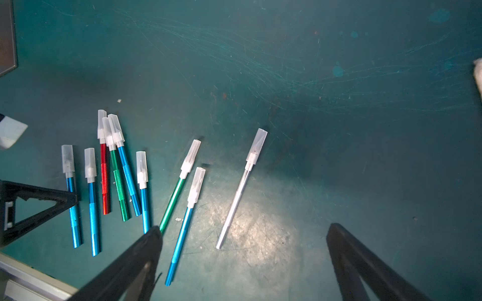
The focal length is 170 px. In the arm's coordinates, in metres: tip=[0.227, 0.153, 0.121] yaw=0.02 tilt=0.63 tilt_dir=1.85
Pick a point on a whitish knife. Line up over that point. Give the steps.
Whitish knife: at (236, 200)
Going straight down, the gripper lands at: (259, 200)
Gap right in the picture ≈ -0.028 m
Gap up in the picture ≈ -0.001 m
Picture right, in the arm's axes = (cos(yaw), sin(yaw)) = (cos(0.02), sin(0.02)) = (1.000, 0.020)
Picture up, in the arm's axes = (-sin(yaw), cos(yaw)) = (-0.020, 1.000)
Move = gap right × picture right + gap up × picture up = -0.028 × (1.000, 0.020) + (-0.001) × (-0.020, 1.000) = (-0.028, -0.002) m
Goal = tip + move = (0.227, 0.153) + (-0.028, -0.002) = (0.199, 0.151) m
Length of the move = √((-0.028)² + (-0.002)²) = 0.028 m
Already lined up (within 0.02 m)? 0.028 ≥ 0.02, so no
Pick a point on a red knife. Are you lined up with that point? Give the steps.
Red knife: at (105, 183)
Going straight down, the gripper lands at: (259, 200)
Gap right in the picture ≈ -0.221 m
Gap up in the picture ≈ 0.014 m
Picture right, in the arm's axes = (cos(yaw), sin(yaw)) = (cos(0.02), sin(0.02)) = (1.000, 0.020)
Picture up, in the arm's axes = (-sin(yaw), cos(yaw)) = (-0.020, 1.000)
Move = gap right × picture right + gap up × picture up = -0.221 × (1.000, 0.020) + 0.014 × (-0.020, 1.000) = (-0.221, 0.010) m
Goal = tip + move = (0.227, 0.153) + (-0.221, 0.010) = (0.006, 0.163) m
Length of the move = √((-0.221)² + 0.010²) = 0.221 m
Lined up (within 0.02 m)? 0.221 ≥ 0.02, so no
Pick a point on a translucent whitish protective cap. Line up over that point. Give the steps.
Translucent whitish protective cap: at (91, 163)
Going straight down, the gripper lands at: (259, 200)
Gap right in the picture ≈ -0.246 m
Gap up in the picture ≈ 0.041 m
Picture right, in the arm's axes = (cos(yaw), sin(yaw)) = (cos(0.02), sin(0.02)) = (1.000, 0.020)
Picture up, in the arm's axes = (-sin(yaw), cos(yaw)) = (-0.020, 1.000)
Move = gap right × picture right + gap up × picture up = -0.246 × (1.000, 0.020) + 0.041 × (-0.020, 1.000) = (-0.247, 0.036) m
Goal = tip + move = (0.227, 0.153) + (-0.247, 0.036) = (-0.020, 0.189) m
Length of the move = √((-0.247)² + 0.036²) = 0.250 m
Already lined up (within 0.02 m)? 0.250 ≥ 0.02, so no
